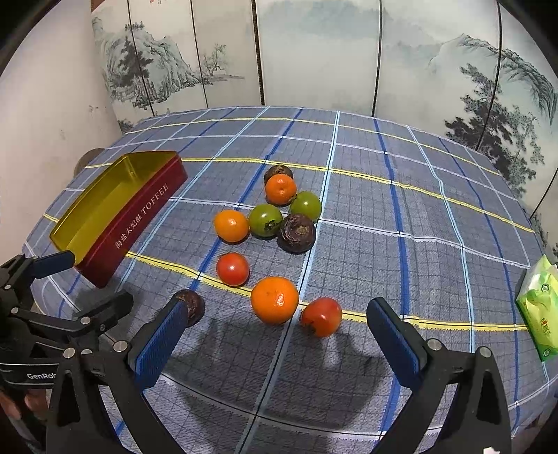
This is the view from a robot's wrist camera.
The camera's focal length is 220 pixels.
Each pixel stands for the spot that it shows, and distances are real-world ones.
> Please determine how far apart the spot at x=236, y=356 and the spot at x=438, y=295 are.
209 mm
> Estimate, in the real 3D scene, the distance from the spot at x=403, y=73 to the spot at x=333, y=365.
942 mm
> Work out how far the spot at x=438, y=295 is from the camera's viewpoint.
173 mm
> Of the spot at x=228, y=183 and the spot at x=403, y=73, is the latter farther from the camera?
yes
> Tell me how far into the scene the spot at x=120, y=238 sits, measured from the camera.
220 mm
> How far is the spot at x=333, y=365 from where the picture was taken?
149 mm
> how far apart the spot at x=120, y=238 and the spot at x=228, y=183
174 mm
